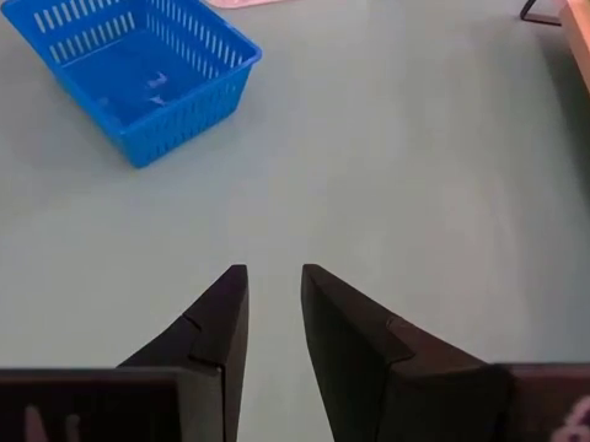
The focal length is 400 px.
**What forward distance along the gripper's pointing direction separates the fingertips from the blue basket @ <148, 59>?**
25.2 cm.

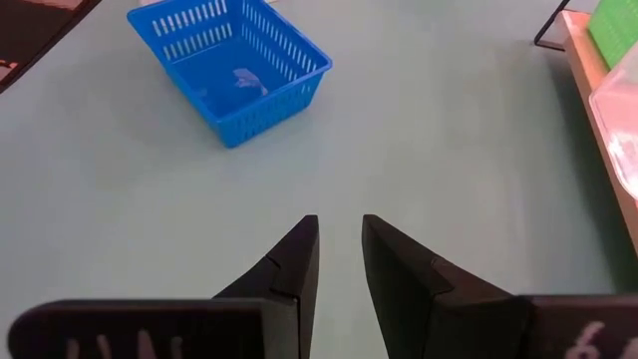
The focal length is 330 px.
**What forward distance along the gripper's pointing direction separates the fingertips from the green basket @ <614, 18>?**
24.9 cm.

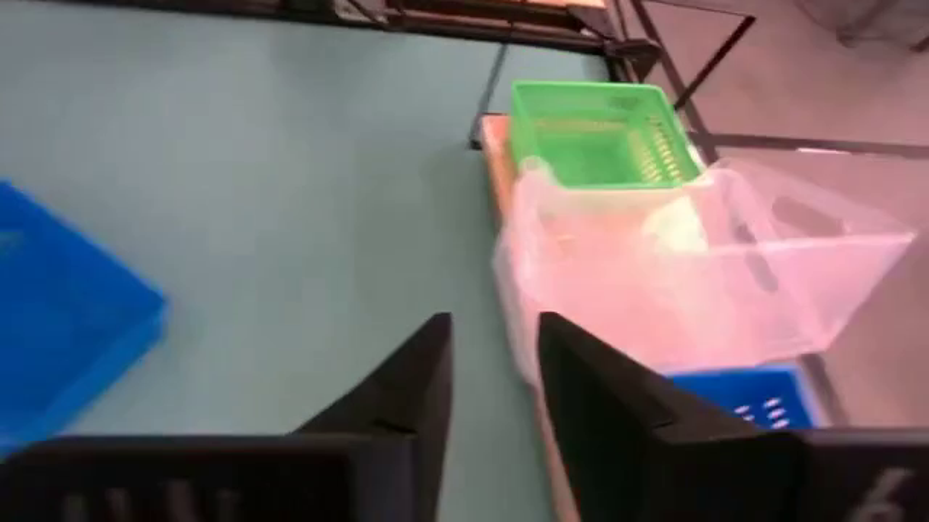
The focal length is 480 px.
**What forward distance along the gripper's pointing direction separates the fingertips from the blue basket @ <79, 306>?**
19.3 cm.

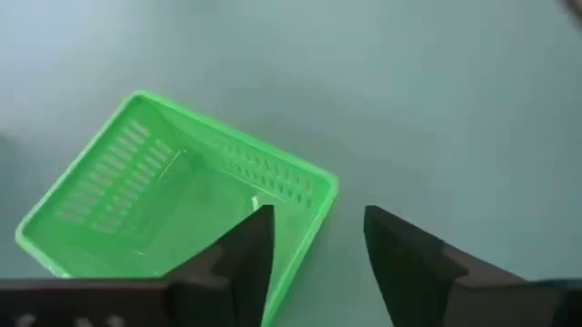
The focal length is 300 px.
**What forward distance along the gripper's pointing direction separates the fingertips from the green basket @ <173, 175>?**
10.8 cm.

